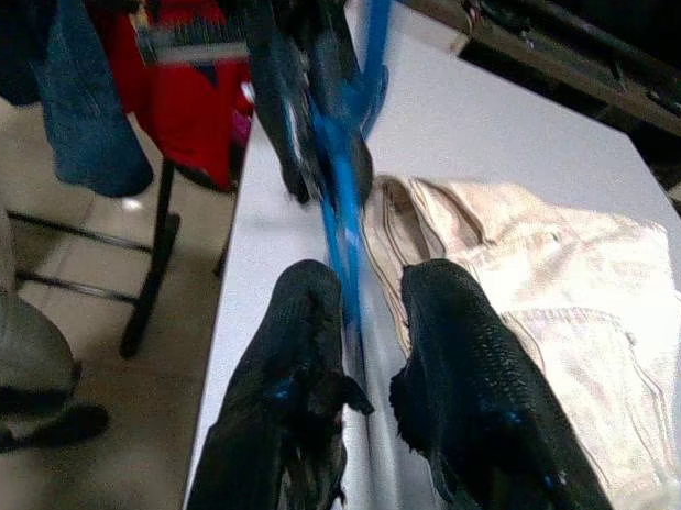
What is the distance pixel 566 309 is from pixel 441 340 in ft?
1.162

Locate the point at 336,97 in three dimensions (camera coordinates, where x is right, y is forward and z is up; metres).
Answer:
(-0.001, 0.134, 0.048)

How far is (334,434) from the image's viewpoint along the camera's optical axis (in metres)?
0.067

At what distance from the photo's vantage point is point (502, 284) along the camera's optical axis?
0.381m

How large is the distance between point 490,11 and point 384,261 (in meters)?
1.120

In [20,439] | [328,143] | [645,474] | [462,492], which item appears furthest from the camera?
[20,439]

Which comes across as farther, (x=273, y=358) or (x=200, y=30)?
(x=200, y=30)

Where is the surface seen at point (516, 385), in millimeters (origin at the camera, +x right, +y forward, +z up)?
(24, 61, -18)

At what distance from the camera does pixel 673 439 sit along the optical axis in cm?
37.2

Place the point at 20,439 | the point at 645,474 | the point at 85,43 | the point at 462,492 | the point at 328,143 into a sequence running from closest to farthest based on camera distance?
the point at 462,492 → the point at 328,143 → the point at 645,474 → the point at 85,43 → the point at 20,439

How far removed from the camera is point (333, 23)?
5.80 inches

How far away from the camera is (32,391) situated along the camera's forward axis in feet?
1.700

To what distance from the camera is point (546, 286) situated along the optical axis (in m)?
0.391

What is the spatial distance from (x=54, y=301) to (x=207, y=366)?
804 millimetres

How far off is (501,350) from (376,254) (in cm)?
31.6

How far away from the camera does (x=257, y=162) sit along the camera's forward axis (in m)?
0.410

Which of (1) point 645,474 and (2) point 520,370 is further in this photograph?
(1) point 645,474

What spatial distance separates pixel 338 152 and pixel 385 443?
227mm

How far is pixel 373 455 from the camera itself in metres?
0.286

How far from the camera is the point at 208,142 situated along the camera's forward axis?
679 mm

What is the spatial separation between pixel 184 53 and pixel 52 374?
0.493m

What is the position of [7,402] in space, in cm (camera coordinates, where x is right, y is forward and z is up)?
(-38.2, 51.1, -17.0)

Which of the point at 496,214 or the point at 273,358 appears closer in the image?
the point at 273,358
